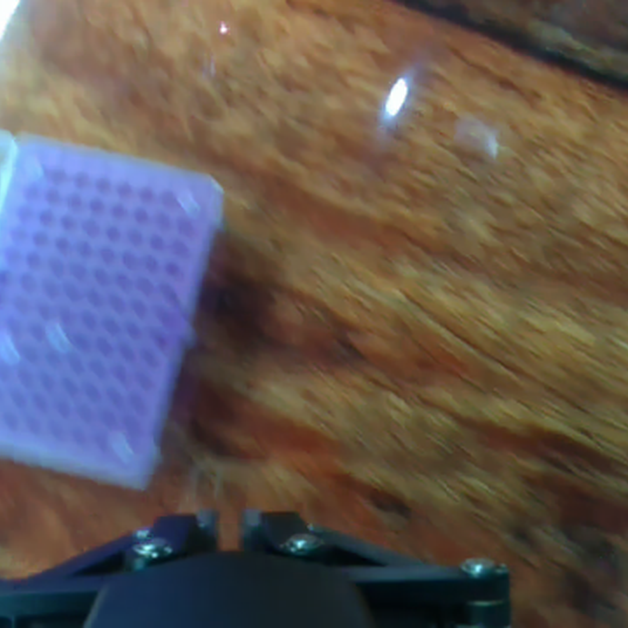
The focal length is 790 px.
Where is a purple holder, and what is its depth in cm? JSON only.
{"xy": [72, 339], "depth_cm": 30.1}
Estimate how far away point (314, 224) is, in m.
0.35
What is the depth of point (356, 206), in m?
0.35
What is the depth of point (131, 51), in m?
0.36
